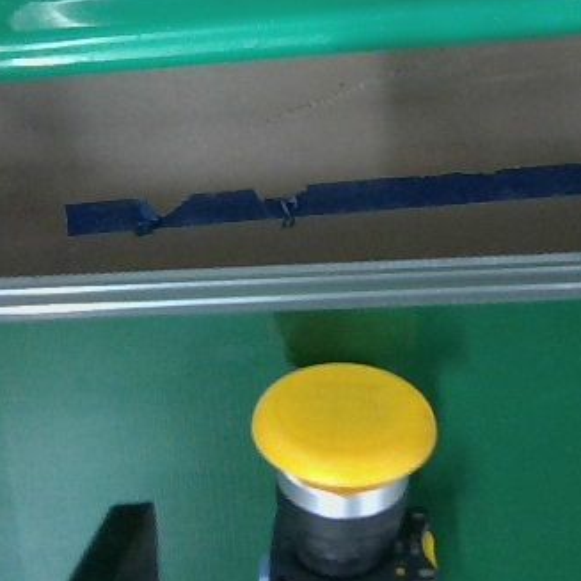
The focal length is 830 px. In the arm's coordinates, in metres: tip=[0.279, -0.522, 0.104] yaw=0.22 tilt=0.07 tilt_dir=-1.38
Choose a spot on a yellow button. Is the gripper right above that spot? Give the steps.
Yellow button: pixel (343, 427)
Going straight down, the gripper lands at: (394, 455)
Gap right in the picture ≈ -0.011 m
Gap up in the picture ≈ 0.006 m
Picture right, in the arm's axes = (cos(yaw), sin(yaw)) = (cos(0.22), sin(0.22)) = (0.976, 0.218)
Picture up, in the arm's axes = (-sin(yaw), cos(yaw)) = (-0.218, 0.976)
Move = gap right · picture right + gap up · picture up = -0.011 · (0.976, 0.218) + 0.006 · (-0.218, 0.976) = (-0.012, 0.003) m
New position = tip + move = (0.279, -0.522) + (-0.012, 0.003) = (0.267, -0.519) m
Length of the move = √((-0.012)² + 0.003²) = 0.012 m
Lined up (within 0.02 m)? 0.012 < 0.02, so yes
